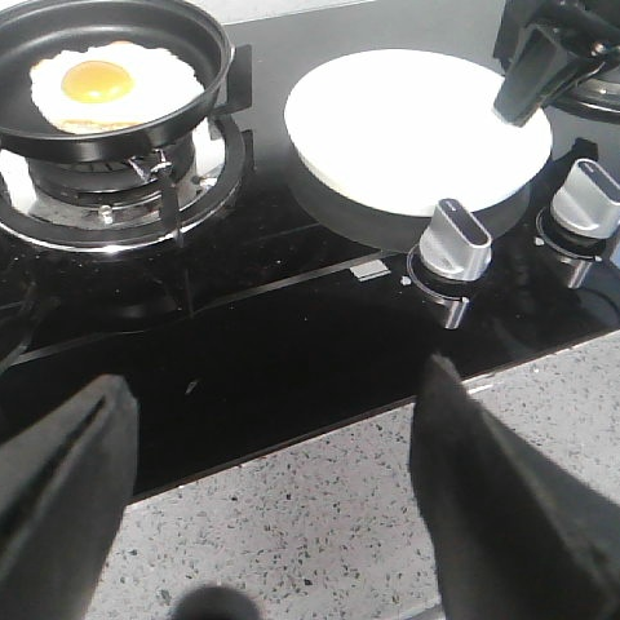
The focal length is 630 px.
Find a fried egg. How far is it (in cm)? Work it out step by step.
Location: (120, 84)
Endpoints: (32, 100), (192, 72)
Size in the image = sqrt((192 - 32)^2 + (100 - 72)^2) = 162 px
Real size ≈ 9.5 cm
Distance from the camera = focal length * real size / size in the image = 630 * 9.5 / 162 = 36.9 cm
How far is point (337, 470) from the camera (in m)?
0.298
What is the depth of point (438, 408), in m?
0.108
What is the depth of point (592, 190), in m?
0.381
